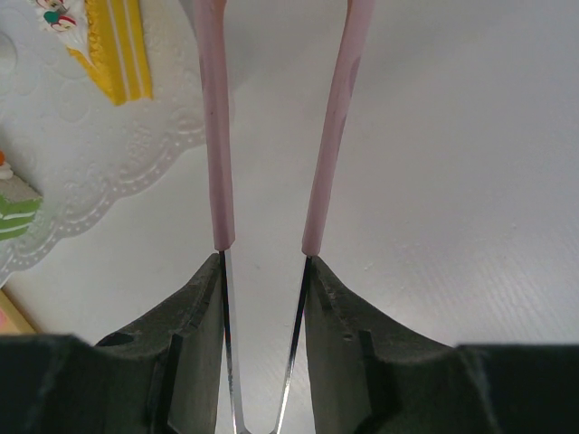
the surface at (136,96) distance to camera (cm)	21.5
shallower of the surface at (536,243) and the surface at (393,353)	surface at (393,353)
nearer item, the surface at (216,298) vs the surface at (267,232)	surface at (216,298)
